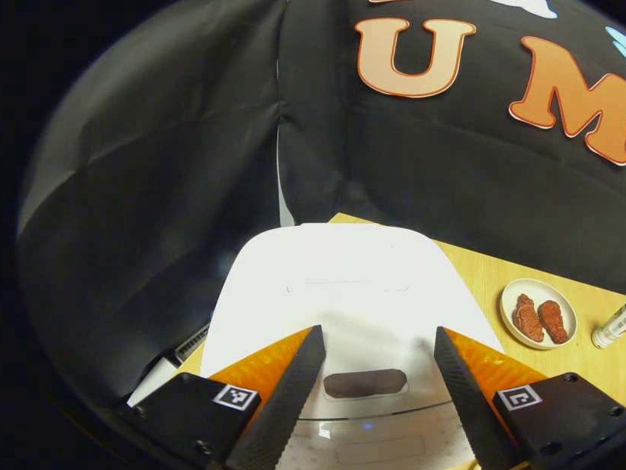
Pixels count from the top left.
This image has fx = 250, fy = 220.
(1) quick check: the point at [195, 197] or the point at [208, 282] closer to cam?
Solution: point at [195, 197]
(2) Tell me how far into the scene the point at [319, 149] sits, measured from the camera. (in centimeters) Digits only.
Solution: 75.1
(3) camera to the point at [364, 139] distance pls
(in centimeters) Digits only.
Solution: 62.2
(4) Looking at this photo, is the point at [528, 151] or the point at [256, 197] farther from where the picture was taken?
Solution: point at [256, 197]
(5) The point at [195, 197] is how far from the point at [256, 197] (centimeters)? Digits only.
Solution: 24.3
(6) What's the distance to the point at [294, 91] from the camera position (centimeters)? Digits only.
Solution: 65.2
(7) distance the point at [319, 149] and the point at [294, 91]
(in centimeters) Digits only.
Solution: 24.5
(8) Estimate how far the point at [528, 151] lies from the point at [208, 282] in the physical scene. (in centimeters) Digits only.
Solution: 101.1
